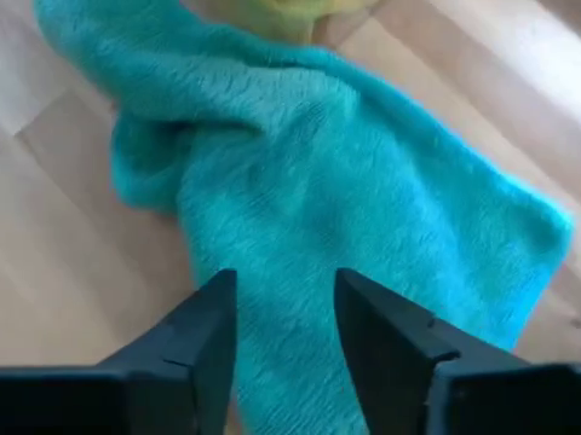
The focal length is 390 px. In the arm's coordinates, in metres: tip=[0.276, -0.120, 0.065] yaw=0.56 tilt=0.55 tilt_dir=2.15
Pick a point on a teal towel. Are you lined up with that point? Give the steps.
Teal towel: pixel (315, 180)
Going straight down, the gripper lands at: (285, 288)
Offset right in the image: about 0.013 m
Offset up in the image: about 0.044 m
Image right, in the arm's axes = (cos(yaw), sin(yaw)) = (cos(0.56), sin(0.56)) = (0.847, 0.531)
Image up, in the arm's axes = (-sin(yaw), cos(yaw)) = (-0.531, 0.847)
Move = offset right * image right + offset up * image up = 0.013 * (0.847, 0.531) + 0.044 * (-0.531, 0.847) = (-0.012, 0.044) m
New position = tip + move = (0.276, -0.120) + (-0.012, 0.044) = (0.264, -0.076) m
Distance to move = sqrt((-0.012)^2 + 0.044^2) = 0.046 m
Lined up (within 0.02 m)? 0.046 >= 0.02, so no
